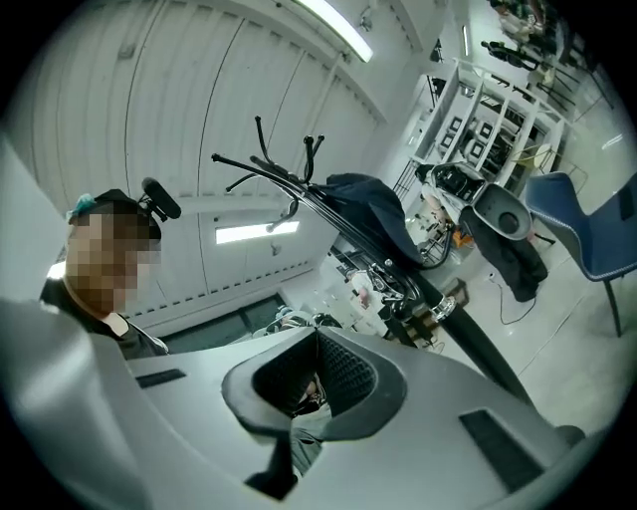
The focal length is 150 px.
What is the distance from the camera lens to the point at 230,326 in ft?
8.244

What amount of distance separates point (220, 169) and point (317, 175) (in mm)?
1432

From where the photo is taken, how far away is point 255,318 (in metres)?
2.795

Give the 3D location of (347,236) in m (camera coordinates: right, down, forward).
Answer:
(0.062, -0.033, 0.300)

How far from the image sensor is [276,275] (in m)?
3.276

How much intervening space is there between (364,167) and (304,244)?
6.963 ft

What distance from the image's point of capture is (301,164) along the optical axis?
6.286ft

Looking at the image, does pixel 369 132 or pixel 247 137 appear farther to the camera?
pixel 369 132

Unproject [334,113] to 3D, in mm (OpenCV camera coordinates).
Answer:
(241, -1901, 1600)

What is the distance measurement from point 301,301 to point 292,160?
2.614 m

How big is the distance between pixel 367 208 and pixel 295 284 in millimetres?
3305

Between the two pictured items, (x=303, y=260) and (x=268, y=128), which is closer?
(x=268, y=128)

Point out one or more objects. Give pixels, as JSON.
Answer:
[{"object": "thin grey strap", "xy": [303, 438]}]

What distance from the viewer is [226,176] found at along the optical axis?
1.381 meters

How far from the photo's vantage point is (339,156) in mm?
2250

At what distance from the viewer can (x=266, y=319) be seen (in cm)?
288.6

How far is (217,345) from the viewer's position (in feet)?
7.104

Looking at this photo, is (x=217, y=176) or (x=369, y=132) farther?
(x=369, y=132)
